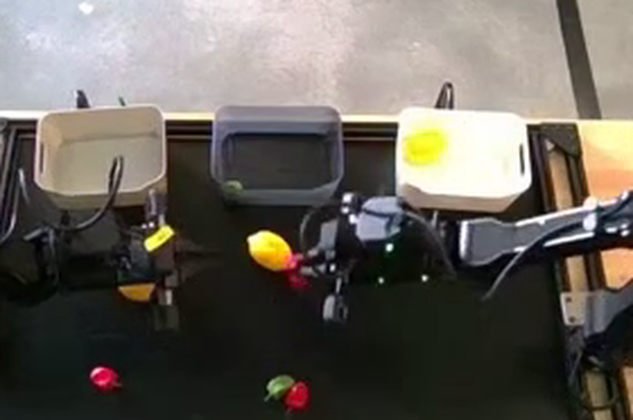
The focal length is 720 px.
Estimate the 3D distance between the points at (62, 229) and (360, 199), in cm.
38.4
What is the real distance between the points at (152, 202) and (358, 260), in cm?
27.1
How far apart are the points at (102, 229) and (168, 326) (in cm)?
15.8
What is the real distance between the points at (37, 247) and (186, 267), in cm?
18.7
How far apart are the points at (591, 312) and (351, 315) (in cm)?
31.4
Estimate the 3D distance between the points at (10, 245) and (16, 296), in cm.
6.6
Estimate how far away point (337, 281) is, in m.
0.920
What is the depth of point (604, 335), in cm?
90.0
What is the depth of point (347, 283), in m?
0.925
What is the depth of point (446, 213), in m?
0.848
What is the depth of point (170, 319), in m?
0.911
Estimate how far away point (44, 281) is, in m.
0.868
